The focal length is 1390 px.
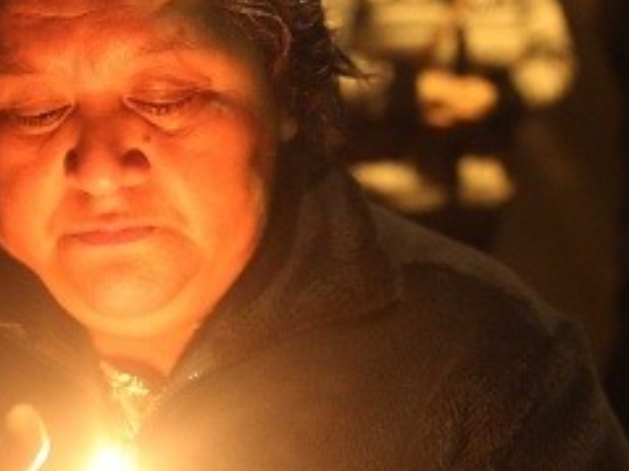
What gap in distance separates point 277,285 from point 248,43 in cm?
30

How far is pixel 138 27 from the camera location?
4.86 ft

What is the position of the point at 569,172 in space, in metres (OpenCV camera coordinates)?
(1.68, -0.41, 9.03)

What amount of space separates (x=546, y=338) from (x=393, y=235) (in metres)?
0.25

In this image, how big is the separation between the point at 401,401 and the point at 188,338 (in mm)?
273

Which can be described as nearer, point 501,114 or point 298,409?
point 298,409

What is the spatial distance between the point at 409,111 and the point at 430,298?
7.88ft

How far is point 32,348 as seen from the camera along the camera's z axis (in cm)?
166

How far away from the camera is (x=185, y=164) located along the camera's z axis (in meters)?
1.50

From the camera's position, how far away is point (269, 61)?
1.63 metres

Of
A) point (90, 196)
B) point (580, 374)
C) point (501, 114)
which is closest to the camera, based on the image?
point (90, 196)

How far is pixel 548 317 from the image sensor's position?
6.01 ft

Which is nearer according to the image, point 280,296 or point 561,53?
point 280,296

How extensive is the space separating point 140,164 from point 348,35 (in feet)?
8.79

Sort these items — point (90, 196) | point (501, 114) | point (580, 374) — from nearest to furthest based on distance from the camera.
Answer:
point (90, 196)
point (580, 374)
point (501, 114)

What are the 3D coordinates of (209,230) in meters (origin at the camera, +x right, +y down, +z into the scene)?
(-0.12, -0.01, 1.55)

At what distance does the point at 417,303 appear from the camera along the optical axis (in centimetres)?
178

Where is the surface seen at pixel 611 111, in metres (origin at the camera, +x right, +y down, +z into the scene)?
(2.36, -0.98, 10.89)

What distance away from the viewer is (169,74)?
4.89ft

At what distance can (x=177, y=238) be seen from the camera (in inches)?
60.1

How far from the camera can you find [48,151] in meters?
1.48

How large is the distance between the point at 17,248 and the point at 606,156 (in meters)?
8.28
